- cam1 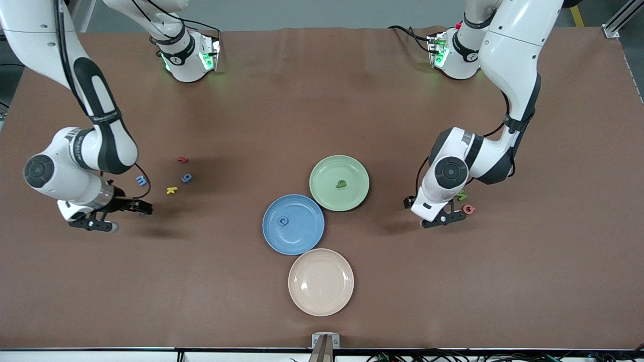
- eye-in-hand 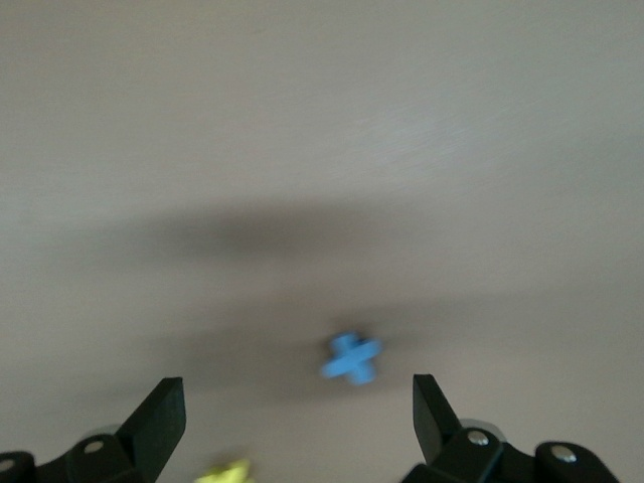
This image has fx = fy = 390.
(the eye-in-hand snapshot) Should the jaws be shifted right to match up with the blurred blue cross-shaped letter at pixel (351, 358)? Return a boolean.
true
